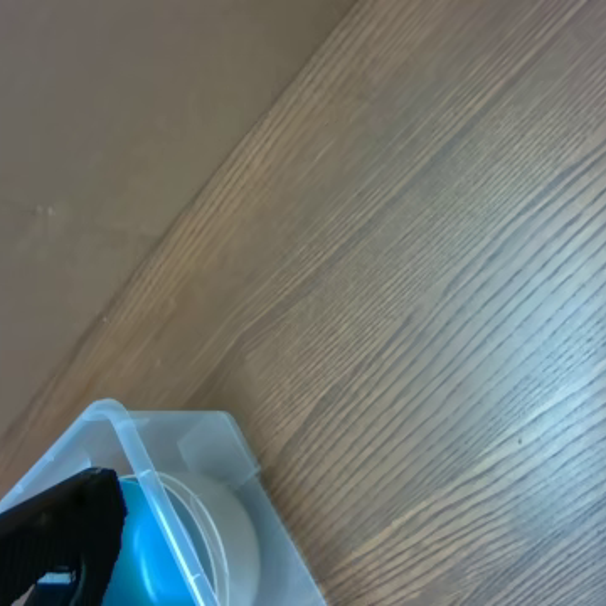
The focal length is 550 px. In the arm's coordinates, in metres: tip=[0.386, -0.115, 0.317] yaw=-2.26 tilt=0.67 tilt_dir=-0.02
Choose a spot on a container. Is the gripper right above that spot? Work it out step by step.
Container: at (182, 451)
Where the gripper would land: (576, 384)
Error right in the image ≈ -0.324 m
Error up in the image ≈ -0.070 m
Image right, in the arm's axes = (cos(yaw), sin(yaw)) = (cos(-2.26), sin(-2.26)) = (-0.636, -0.772)
Image up, in the arm's axes = (-sin(yaw), cos(yaw)) = (0.772, -0.636)
Move = error right × image right + error up × image up = -0.324 × (-0.636, -0.772) + (-0.070) × (0.772, -0.636) = (0.152, 0.295) m
Target = tip + move = (0.386, -0.115) + (0.152, 0.295) = (0.538, 0.180) m
Distance to move = √(0.152² + 0.295²) = 0.332 m
Lined up (within 0.02 m)? 0.332 ≥ 0.02, so no
